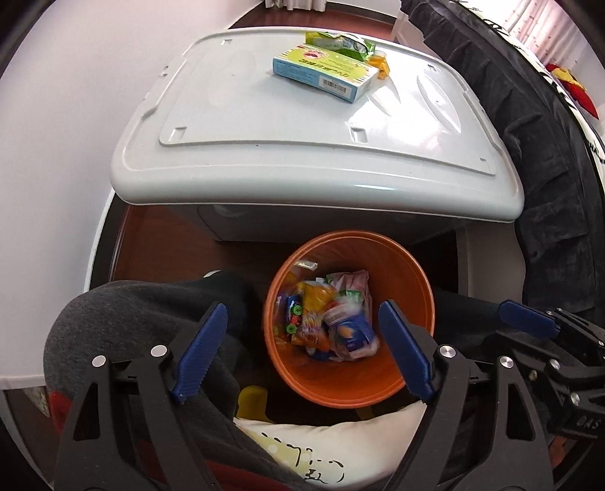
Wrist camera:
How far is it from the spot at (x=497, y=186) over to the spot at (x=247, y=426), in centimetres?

50.4 centimetres

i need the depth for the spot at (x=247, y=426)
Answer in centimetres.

22.4 centimetres

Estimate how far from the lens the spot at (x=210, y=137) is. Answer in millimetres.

241 millimetres

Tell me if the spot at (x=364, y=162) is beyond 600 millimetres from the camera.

No

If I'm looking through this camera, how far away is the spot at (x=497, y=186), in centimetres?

26.7 centimetres

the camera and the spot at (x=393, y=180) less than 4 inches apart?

No

